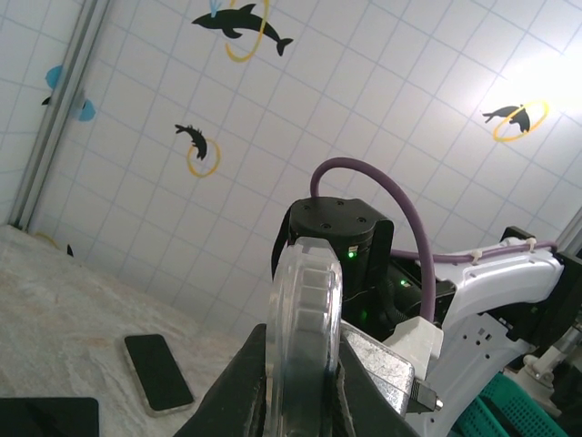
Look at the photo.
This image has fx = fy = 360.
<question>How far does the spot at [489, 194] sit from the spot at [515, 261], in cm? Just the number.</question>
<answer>42.1</answer>
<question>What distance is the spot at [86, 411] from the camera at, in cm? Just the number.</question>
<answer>43.3</answer>
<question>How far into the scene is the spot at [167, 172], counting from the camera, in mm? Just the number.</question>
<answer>740</answer>
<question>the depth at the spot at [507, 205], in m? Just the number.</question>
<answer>0.744</answer>
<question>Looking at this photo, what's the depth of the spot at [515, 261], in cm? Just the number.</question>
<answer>37.2</answer>
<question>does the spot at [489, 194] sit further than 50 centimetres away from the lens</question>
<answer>Yes.</answer>
